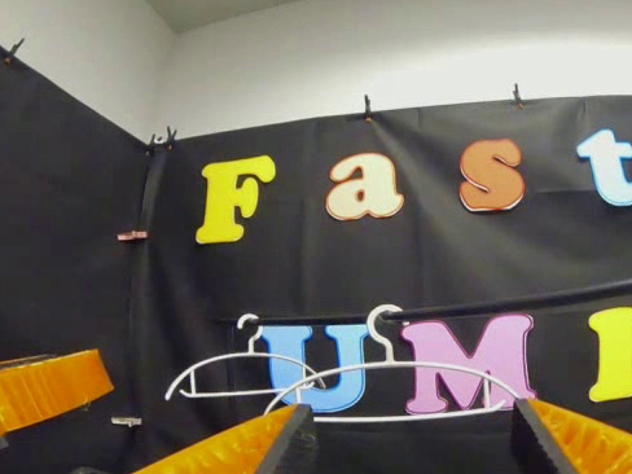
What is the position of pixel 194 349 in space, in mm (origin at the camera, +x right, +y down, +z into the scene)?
(-381, 383, 1193)

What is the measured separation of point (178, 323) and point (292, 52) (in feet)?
5.32

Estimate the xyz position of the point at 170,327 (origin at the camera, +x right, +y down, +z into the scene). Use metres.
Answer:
(-0.475, 0.323, 1.247)

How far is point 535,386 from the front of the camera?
2.866 ft

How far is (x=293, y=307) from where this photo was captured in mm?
1148

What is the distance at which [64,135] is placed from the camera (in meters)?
1.13

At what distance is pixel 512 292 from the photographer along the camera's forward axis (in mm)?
988

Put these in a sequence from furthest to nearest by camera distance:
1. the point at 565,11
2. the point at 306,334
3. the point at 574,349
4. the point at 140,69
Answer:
1. the point at 140,69
2. the point at 565,11
3. the point at 306,334
4. the point at 574,349

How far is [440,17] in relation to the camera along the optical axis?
1.83m

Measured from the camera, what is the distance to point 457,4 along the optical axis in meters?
1.85

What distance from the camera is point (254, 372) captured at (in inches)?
43.96

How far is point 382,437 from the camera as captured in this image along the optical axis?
0.95 m

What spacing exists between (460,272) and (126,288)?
106.4 cm

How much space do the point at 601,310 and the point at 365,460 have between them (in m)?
0.77

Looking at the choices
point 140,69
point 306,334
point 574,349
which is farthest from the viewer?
point 140,69

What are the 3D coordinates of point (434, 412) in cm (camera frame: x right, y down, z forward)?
(27.6, 51.0, 93.5)

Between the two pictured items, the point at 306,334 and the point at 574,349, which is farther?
the point at 306,334

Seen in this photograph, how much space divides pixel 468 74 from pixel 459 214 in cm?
97.4

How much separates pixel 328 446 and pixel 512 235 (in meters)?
0.83

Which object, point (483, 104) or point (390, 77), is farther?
point (390, 77)

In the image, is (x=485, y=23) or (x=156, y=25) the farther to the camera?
(x=156, y=25)

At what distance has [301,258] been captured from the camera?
3.915 feet

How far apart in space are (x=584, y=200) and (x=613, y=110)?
1.460 ft
